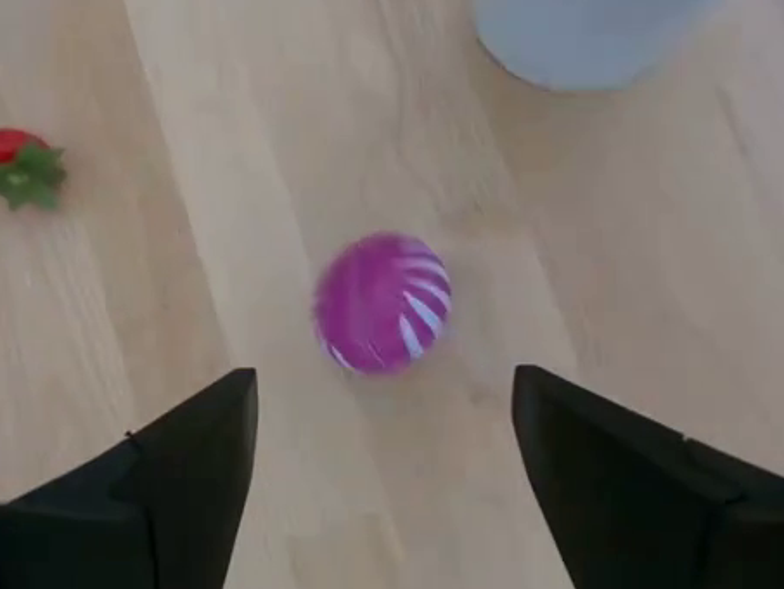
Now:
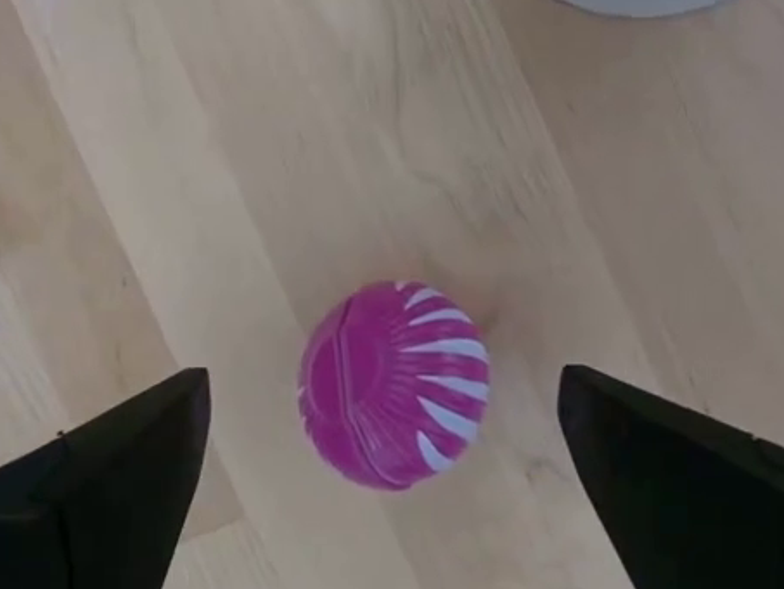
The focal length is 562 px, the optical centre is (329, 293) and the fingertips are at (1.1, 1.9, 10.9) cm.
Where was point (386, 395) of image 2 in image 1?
[384, 295]
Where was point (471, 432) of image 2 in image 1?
[438, 330]
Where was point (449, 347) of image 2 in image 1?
[429, 271]
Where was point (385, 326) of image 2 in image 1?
[386, 255]
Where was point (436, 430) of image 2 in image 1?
[417, 321]
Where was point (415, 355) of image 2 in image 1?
[406, 272]
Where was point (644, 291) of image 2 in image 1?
[561, 271]
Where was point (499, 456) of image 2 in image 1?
[451, 386]
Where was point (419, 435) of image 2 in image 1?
[404, 322]
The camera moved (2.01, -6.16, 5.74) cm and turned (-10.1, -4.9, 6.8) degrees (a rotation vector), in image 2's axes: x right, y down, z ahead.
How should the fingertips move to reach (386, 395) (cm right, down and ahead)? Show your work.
Same point in image 1: (384, 295)
Lens distortion: small
Without the rotation = (384, 295) rotated by (10.1, 4.9, -6.8) degrees = (428, 185)
Disparity in y = 185 - 395 = -210 px
Pixels from centre = 185 - 293 = -108 px
Depth = (focal length * move down - pixels from centre * move ahead) / disparity = (562 * (-6.16) - (-108) * 5.74) / (-210) = (-3461.92 - (-619.92)) / (-210) = -2842 / (-210) = 13.5 cm
Right of the camera = (x - centre x) * depth / focal length = (386 - 329) * 13.5 / 562 = 1.4 cm
Down from the camera = (y - centre y) * depth / focal length = (395 - 293) * 13.5 / 562 = 2.5 cm
Offset = (right, down, depth) - fingertips = (1.4, 2.5, 13.5) - (1.1, 1.9, 10.9) = (0.3, 0.6, 2.6) cm
Between the fingers? no
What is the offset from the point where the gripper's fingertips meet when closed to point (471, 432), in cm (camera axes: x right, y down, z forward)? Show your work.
Same point in image 1: (438, 330)
Lens distortion: small
Without the rotation = (438, 330) rotated by (10.1, 4.9, -6.8) degrees = (487, 214)
Disparity in y = 214 - 432 = -218 px
Pixels from centre = 214 - 293 = -79 px
Depth = (focal length * move down - pixels from centre * move ahead) / disparity = (562 * (-6.16) - (-79) * 5.74) / (-218) = (-3461.92 - (-453.46)) / (-218) = -3008.46 / (-218) = 13.8 cm
Right of the camera = (x - centre x) * depth / focal length = (471 - 329) * 13.8 / 562 = 3.5 cm
Down from the camera = (y - centre y) * depth / focal length = (432 - 293) * 13.8 / 562 = 3.4 cm
Offset = (right, down, depth) - fingertips = (3.5, 3.4, 13.8) - (1.1, 1.9, 10.9) = (2.4, 1.5, 2.9) cm
Between the fingers? no
